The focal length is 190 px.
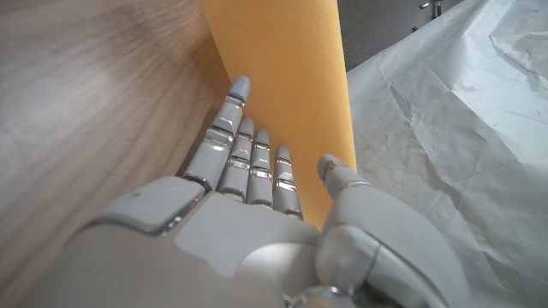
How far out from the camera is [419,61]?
66.0 cm

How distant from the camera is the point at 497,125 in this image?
429 millimetres

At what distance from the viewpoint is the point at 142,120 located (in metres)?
0.109

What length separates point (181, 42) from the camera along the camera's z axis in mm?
159

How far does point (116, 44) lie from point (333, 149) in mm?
162

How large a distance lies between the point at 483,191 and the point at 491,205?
0.095ft

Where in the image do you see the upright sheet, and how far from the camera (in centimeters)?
(282, 68), 14.3 centimeters

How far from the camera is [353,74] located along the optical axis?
882mm

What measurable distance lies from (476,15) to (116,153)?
977 millimetres

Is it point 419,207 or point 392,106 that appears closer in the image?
point 419,207

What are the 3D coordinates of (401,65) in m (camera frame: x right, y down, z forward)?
(0.466, -0.331, 0.716)

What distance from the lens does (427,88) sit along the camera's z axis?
58.5 centimetres

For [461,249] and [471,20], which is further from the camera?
[471,20]

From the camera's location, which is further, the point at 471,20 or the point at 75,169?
the point at 471,20

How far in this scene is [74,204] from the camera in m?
0.075

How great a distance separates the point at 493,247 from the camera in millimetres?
354

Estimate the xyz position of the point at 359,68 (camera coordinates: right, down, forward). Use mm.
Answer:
(375, -389, 873)

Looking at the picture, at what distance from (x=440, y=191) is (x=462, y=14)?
62.0 cm
